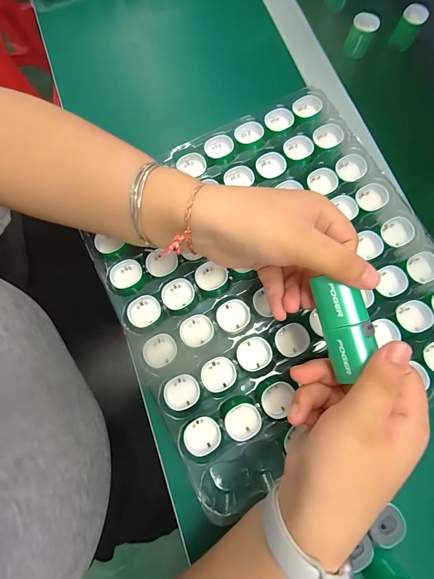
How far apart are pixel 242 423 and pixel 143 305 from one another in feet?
0.47

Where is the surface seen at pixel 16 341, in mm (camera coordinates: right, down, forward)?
(-138, 36, 209)

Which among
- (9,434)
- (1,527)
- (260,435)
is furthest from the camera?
(260,435)

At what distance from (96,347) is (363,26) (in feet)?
2.06

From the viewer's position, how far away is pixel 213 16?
0.39m

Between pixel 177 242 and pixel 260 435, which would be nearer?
pixel 177 242

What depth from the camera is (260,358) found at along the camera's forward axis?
0.28 meters

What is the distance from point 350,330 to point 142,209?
15.9 cm

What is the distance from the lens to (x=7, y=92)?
0.776 feet

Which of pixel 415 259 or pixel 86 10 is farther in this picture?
pixel 86 10

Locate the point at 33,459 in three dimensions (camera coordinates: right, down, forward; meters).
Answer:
(-0.111, 0.102, 0.184)

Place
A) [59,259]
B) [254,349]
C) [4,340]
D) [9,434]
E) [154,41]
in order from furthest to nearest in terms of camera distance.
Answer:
[59,259], [154,41], [254,349], [4,340], [9,434]

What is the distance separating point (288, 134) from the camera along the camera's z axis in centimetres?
32.1

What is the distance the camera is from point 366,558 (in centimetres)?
23.4

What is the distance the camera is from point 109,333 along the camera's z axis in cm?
57.9

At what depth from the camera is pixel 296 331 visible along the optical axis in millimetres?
284

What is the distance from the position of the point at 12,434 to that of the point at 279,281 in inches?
7.90

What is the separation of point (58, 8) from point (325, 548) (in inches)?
25.60

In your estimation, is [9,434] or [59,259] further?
[59,259]

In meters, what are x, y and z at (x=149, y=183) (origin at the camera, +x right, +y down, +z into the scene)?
(-0.047, -0.074, 0.210)

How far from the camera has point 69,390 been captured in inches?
8.84

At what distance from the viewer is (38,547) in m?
0.17

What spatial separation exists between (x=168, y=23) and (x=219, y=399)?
47.1cm
